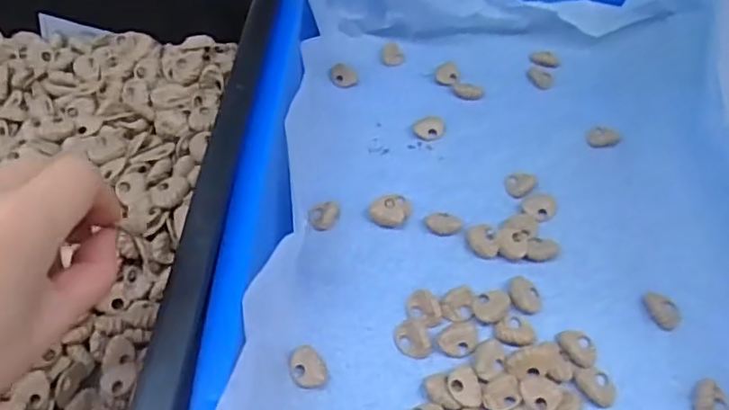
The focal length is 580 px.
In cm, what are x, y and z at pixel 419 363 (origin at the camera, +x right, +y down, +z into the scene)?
(3.1, 8.9, 32.4)

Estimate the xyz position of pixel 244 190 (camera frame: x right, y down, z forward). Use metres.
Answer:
(-0.065, -0.008, 0.311)

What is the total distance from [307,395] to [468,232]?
0.141 m

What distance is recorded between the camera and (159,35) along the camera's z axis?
411 mm

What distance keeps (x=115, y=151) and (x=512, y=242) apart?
10.05 inches

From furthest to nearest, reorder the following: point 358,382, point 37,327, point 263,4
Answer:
point 263,4, point 358,382, point 37,327

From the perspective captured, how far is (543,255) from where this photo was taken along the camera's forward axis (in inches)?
14.20

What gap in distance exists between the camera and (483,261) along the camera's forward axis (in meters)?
0.361

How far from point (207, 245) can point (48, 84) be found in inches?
8.50

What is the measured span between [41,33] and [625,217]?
0.427m

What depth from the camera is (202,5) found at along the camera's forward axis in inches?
16.07

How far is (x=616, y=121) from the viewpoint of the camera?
16.64 inches

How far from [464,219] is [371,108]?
11.8cm

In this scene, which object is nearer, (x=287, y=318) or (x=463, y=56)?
(x=287, y=318)

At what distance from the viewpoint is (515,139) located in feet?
1.376

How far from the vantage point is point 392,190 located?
39.4cm

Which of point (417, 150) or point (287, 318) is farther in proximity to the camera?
point (417, 150)

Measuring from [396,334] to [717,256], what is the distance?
20.8 centimetres

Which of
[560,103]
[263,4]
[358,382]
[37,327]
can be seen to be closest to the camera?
[37,327]

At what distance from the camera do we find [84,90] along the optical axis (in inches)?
15.43

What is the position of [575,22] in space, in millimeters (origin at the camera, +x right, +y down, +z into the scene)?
(165, -143, 453)

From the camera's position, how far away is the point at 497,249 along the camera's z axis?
0.361m

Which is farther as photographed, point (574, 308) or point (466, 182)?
point (466, 182)
